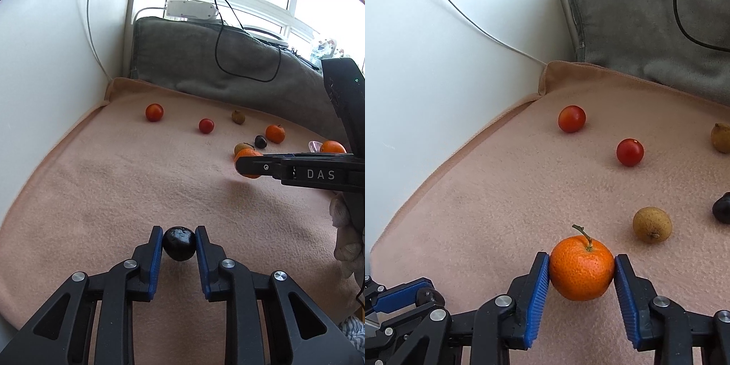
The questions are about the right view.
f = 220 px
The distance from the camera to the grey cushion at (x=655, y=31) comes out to 205 millimetres.
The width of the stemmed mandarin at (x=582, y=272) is 37 millimetres.
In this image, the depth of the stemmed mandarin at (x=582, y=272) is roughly 105 millimetres.
